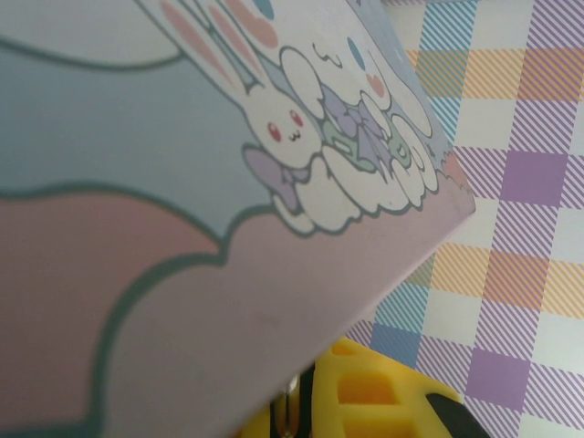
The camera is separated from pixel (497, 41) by 0.63 meters.
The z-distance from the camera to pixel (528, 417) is 0.60 meters.
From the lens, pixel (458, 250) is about 0.64 meters away.
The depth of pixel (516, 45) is 0.62 meters.
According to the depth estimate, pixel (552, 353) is 0.59 meters from the camera.
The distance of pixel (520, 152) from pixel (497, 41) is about 0.21 meters.
